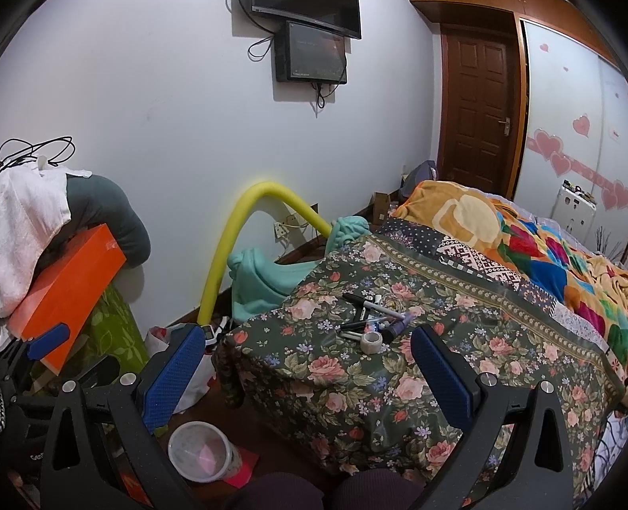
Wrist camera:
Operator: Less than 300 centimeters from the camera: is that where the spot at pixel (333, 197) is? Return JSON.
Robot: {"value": true}
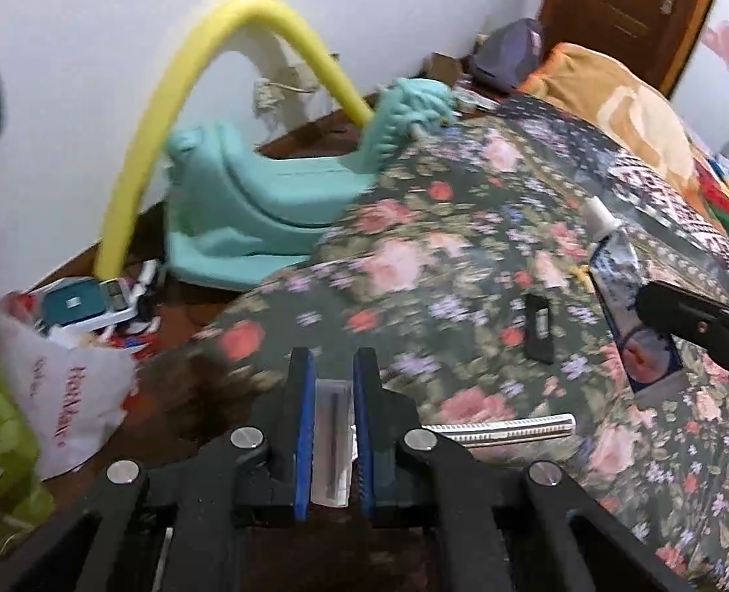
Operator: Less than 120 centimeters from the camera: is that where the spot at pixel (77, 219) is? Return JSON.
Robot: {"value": true}
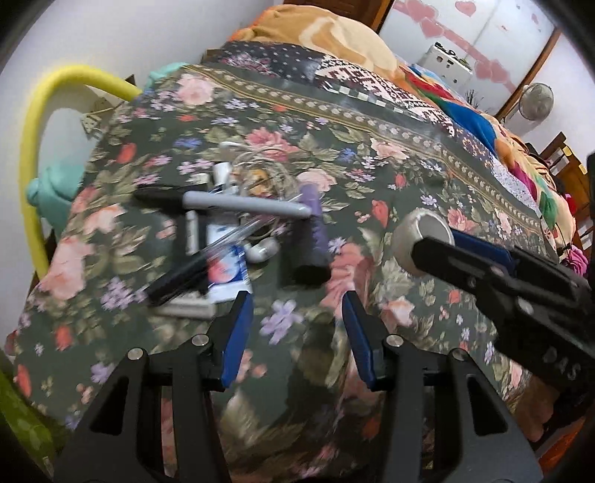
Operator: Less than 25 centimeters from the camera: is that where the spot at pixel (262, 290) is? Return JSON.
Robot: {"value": true}
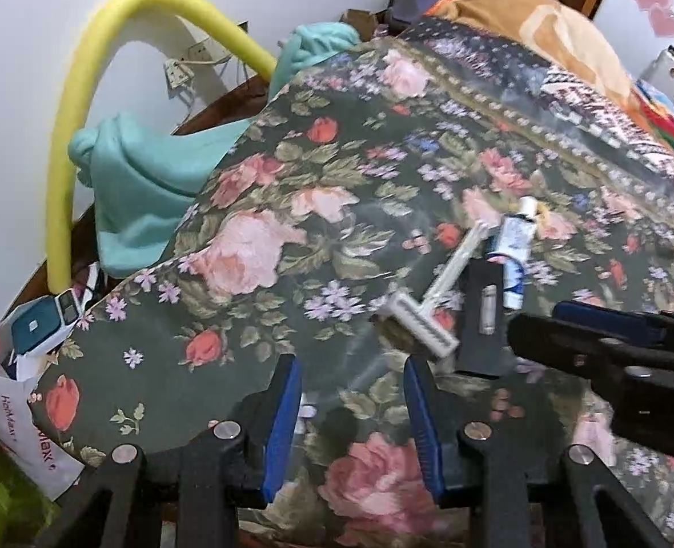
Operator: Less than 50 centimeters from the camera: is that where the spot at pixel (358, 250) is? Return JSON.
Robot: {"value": true}
